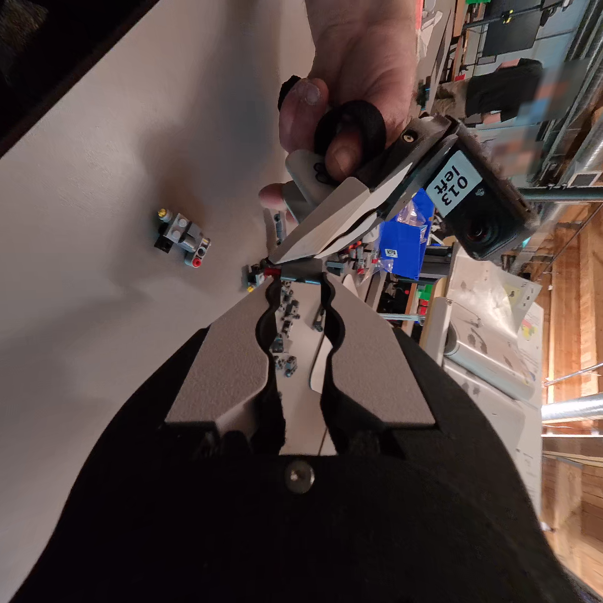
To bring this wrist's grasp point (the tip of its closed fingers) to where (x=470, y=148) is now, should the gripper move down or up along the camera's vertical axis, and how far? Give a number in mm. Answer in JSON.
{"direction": "up", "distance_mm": 93}

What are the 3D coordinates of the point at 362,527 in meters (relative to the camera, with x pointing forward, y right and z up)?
(0.043, 0.010, -0.038)

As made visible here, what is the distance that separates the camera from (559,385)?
4505mm

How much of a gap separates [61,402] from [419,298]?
264.6 cm

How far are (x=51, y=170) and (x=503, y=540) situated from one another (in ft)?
0.602

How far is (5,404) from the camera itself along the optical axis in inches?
4.31

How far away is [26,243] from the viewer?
0.106 meters

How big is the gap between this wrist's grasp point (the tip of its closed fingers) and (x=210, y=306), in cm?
9.0

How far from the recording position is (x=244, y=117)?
0.645 feet

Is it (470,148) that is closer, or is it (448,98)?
(470,148)

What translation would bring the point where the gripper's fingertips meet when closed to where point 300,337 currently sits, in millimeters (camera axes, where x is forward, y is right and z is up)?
(206, -2, -66)

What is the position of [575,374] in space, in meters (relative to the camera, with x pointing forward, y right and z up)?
(3.672, 3.977, -1.060)

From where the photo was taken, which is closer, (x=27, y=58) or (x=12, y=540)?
(x=27, y=58)

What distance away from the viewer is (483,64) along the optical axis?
16.122 ft

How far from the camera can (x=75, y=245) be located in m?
0.121

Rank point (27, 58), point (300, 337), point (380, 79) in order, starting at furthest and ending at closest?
point (300, 337) → point (380, 79) → point (27, 58)

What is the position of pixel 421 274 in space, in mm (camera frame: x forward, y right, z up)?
(872, 414, 91)

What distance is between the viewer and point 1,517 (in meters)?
0.115

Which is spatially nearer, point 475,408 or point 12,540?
point 475,408

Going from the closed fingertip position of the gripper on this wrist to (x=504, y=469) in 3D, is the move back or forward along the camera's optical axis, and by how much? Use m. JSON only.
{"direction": "back", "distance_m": 0.098}

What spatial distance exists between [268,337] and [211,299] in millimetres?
114

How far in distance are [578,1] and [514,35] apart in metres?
0.980

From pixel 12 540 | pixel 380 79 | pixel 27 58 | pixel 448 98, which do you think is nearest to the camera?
pixel 27 58

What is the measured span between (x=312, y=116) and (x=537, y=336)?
0.644 meters

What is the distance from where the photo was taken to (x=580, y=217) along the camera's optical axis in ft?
16.388

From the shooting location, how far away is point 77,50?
0.109m

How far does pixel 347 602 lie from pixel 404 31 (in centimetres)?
25.9
